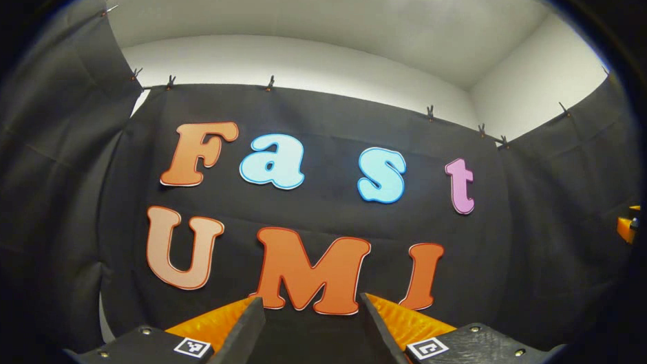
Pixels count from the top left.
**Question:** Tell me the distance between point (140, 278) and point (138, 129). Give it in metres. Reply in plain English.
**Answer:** Looks like 0.668 metres.

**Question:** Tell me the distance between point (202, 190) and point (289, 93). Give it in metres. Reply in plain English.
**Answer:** Looks like 0.549 metres.

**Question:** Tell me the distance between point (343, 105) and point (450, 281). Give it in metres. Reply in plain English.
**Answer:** Looks like 0.846 metres.

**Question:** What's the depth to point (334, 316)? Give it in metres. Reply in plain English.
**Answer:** It's about 0.511 metres away.

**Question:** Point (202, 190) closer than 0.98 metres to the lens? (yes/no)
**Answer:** Yes.

